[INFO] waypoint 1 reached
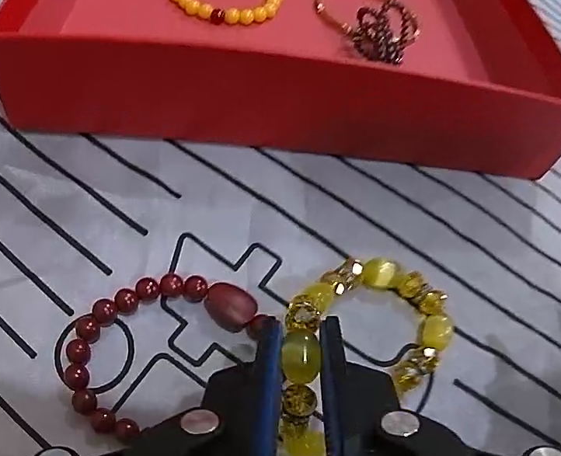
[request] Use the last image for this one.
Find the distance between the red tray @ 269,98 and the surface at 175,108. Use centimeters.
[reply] 3.4 cm
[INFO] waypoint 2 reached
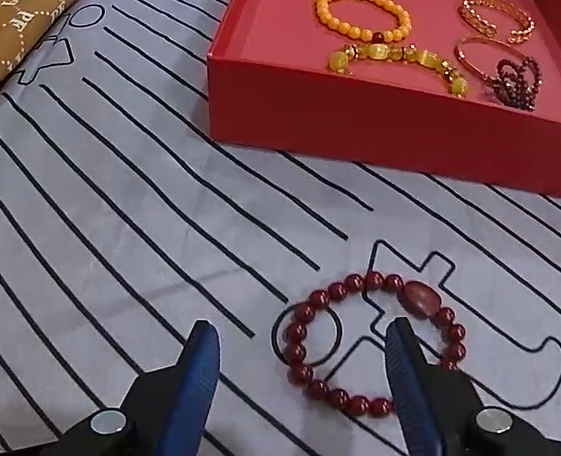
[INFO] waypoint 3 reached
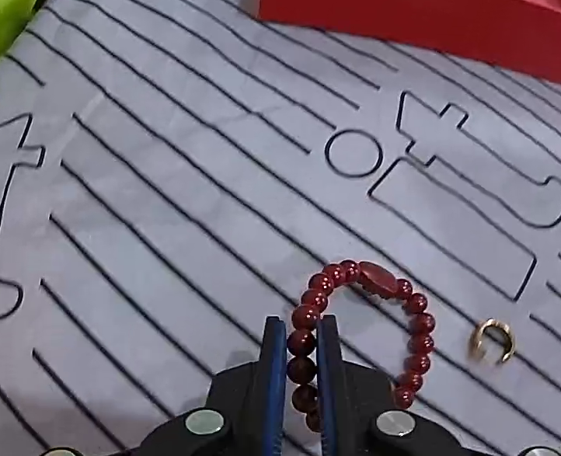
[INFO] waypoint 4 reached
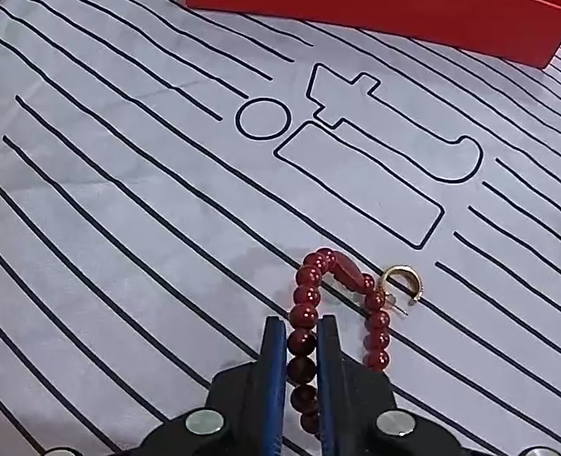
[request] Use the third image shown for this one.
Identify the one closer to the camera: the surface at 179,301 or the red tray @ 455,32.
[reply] the surface at 179,301
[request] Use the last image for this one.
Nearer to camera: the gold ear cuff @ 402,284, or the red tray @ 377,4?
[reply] the gold ear cuff
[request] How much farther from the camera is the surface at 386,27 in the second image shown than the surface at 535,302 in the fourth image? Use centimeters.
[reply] 9.9 cm
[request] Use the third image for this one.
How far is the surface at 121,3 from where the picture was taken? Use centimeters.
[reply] 23.4 cm
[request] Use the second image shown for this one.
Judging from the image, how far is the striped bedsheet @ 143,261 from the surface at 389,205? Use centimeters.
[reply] 10.5 cm
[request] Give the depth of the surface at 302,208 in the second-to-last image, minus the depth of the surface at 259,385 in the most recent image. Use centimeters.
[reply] 9.3 cm
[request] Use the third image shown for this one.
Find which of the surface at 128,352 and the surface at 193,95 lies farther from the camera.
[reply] the surface at 193,95
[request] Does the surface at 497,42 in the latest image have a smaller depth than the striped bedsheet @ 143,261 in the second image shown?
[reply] nope
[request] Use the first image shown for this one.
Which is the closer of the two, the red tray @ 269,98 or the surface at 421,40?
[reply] the red tray @ 269,98
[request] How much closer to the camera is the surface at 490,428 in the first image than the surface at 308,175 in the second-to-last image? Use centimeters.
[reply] 4.8 cm
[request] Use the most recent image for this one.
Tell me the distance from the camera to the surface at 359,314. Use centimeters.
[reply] 17.2 cm
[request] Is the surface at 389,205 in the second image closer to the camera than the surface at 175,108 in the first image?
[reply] nope
